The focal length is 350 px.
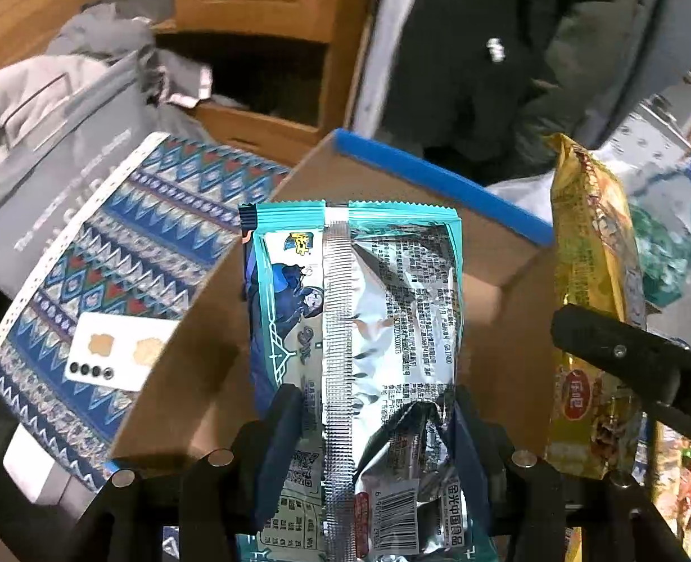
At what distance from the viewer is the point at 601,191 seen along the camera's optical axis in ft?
0.375

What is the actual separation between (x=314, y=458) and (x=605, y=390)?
0.106 meters

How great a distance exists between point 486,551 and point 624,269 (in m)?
0.119

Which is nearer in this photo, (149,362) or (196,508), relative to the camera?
(196,508)

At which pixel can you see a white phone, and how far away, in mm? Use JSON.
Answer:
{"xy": [112, 351], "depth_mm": 273}

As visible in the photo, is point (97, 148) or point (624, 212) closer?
point (624, 212)

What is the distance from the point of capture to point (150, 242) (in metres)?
0.343

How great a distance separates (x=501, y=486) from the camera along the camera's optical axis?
62 mm

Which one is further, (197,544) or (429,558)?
(429,558)

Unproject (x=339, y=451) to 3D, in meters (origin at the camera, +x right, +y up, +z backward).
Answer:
(-0.002, -0.054, -0.101)

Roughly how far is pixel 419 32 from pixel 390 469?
1.739 ft

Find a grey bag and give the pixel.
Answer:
(30, 149)

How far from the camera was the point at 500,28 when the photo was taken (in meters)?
0.373

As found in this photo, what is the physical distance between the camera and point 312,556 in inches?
3.41

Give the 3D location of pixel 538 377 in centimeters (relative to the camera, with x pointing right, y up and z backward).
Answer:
(13.4, -6.6, -20.6)

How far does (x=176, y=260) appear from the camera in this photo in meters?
0.337

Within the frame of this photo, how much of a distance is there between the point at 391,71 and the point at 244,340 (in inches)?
18.93

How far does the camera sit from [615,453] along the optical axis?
0.272 ft

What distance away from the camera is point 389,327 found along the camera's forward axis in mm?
115

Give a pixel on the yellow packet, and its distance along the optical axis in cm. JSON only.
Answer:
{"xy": [585, 266], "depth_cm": 11.2}

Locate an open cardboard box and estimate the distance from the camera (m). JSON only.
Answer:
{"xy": [191, 373], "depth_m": 0.213}
